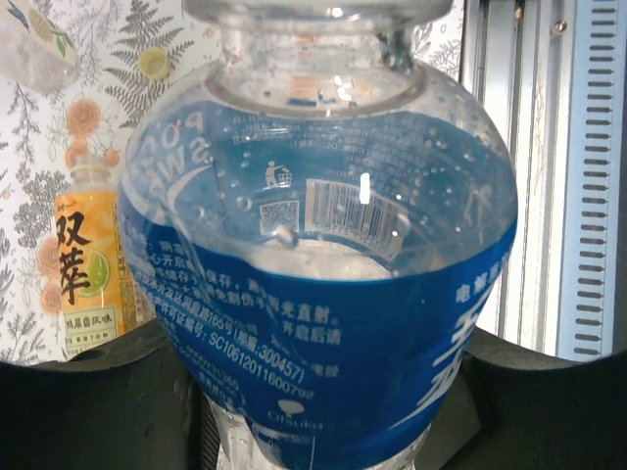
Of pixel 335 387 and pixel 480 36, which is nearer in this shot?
pixel 335 387

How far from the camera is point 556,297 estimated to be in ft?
1.024

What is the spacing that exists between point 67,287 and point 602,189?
0.450 metres

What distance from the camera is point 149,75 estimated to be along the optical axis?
0.390m

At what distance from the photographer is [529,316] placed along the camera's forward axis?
1.031ft

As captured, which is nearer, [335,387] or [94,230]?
[335,387]

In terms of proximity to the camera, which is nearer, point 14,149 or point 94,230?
point 94,230

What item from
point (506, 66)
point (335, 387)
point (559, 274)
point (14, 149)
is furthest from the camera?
point (14, 149)

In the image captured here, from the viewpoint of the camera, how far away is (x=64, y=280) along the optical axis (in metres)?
0.317

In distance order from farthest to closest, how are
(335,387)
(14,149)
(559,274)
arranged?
(14,149)
(559,274)
(335,387)

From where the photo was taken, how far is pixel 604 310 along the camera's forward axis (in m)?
0.306

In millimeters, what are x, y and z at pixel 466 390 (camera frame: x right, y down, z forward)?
(34, 33, 83)

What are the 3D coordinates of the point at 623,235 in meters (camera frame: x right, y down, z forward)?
(0.255, 0.000, 0.309)

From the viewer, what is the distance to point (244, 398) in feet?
0.251

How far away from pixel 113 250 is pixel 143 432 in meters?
0.291

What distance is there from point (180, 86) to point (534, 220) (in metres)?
0.348

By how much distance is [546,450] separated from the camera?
6.1 centimetres

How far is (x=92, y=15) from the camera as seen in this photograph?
1.337 ft

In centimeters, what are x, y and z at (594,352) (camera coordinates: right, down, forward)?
(22.8, 9.4, 30.5)

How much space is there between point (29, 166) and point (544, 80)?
0.509 meters

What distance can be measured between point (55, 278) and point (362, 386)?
0.415m

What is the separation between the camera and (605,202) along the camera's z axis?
31.3 centimetres

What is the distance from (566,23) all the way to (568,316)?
0.824 feet
